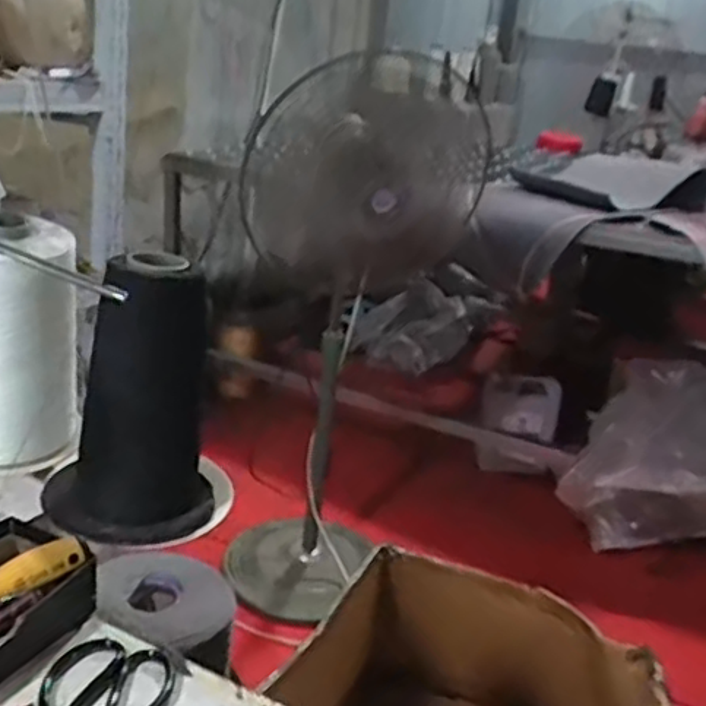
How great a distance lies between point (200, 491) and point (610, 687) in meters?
0.748

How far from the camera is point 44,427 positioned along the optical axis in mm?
584

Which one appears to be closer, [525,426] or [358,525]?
[358,525]

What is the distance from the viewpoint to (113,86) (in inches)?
72.08

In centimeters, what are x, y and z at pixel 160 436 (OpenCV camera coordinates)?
(-12.6, 5.5, 53.7)

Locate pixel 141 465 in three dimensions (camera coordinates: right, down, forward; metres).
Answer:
(-0.135, 0.072, 0.522)

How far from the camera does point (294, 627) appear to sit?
1873 mm

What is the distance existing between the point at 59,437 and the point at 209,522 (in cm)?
13.5

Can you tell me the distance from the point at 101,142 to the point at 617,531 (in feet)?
5.456

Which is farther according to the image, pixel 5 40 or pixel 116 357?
pixel 5 40

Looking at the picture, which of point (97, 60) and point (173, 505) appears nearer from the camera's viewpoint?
point (173, 505)

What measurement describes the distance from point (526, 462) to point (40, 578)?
2.063m

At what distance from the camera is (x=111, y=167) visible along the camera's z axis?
75.66 inches

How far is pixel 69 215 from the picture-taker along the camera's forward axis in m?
2.627

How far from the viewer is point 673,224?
2.070 meters

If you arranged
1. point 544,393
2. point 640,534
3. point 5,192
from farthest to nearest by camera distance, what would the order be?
1. point 544,393
2. point 640,534
3. point 5,192

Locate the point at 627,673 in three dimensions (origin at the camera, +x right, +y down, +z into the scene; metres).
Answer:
(0.349, 0.406, 1.044)

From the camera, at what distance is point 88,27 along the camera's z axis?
1.720 metres

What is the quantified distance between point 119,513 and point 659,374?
7.568 ft

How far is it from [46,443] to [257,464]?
157.1 centimetres

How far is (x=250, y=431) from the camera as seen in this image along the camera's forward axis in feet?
7.000

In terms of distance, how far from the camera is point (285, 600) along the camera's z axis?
6.819ft

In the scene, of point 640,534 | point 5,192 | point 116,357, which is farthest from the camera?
point 640,534
